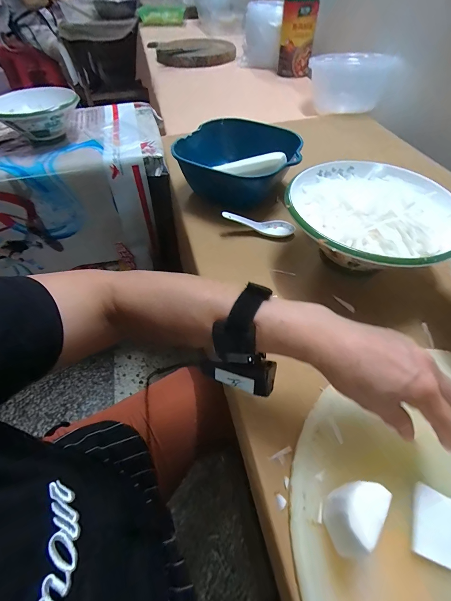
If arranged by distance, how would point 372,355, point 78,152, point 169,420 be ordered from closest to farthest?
point 372,355, point 169,420, point 78,152

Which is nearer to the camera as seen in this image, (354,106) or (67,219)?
(67,219)

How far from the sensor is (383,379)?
0.703 ft

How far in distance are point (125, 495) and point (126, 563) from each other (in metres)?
0.07

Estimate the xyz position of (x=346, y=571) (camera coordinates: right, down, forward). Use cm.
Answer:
(9.7, 21.7, 23.5)

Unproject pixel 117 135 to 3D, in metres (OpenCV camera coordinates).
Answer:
(-0.256, -0.392, 0.691)

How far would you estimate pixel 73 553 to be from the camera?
0.694ft

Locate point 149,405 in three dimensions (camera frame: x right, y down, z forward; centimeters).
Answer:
(-12.3, 16.9, 47.4)

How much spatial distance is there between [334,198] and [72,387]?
106.4 centimetres

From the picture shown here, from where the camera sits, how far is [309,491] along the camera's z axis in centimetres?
26.4

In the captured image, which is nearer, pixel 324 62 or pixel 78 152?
pixel 78 152

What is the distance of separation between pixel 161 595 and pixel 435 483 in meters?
0.34

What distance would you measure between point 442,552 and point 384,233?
0.31 metres

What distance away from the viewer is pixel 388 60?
0.75 metres

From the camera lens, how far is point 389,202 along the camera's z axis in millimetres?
374

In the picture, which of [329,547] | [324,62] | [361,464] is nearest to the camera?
[329,547]

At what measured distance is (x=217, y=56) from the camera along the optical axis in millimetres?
1141

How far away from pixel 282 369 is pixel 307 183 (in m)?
0.29

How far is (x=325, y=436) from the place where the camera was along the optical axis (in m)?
0.29

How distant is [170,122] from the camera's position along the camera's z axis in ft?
3.25

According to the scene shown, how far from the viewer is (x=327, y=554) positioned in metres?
0.24

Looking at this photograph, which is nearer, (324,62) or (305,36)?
(324,62)

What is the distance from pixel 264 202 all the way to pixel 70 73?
79.97 inches
